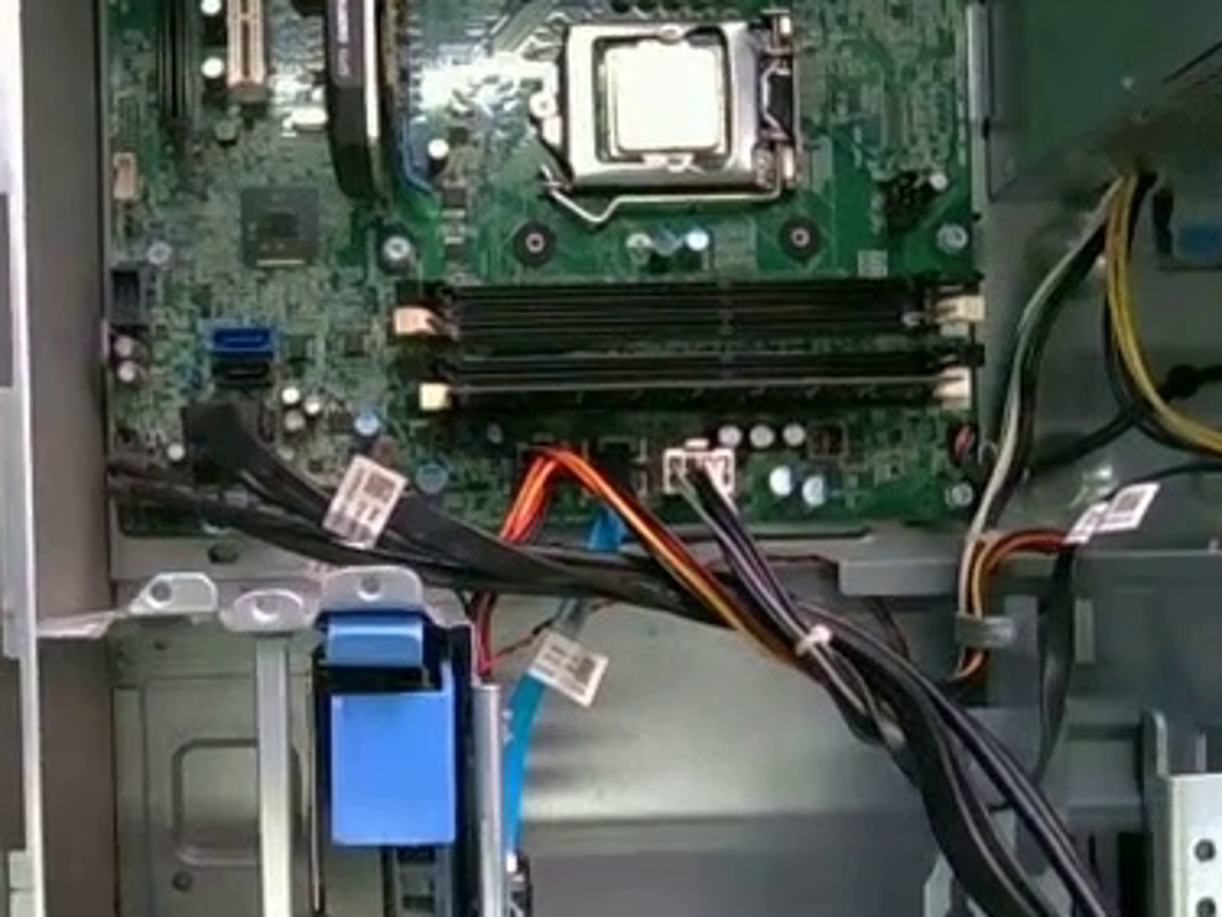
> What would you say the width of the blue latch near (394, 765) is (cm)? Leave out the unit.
2.2
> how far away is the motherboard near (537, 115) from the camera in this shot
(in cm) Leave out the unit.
35.7
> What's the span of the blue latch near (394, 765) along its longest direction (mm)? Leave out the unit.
40
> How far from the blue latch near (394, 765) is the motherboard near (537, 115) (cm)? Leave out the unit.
21.4
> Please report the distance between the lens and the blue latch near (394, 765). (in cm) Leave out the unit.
22.2
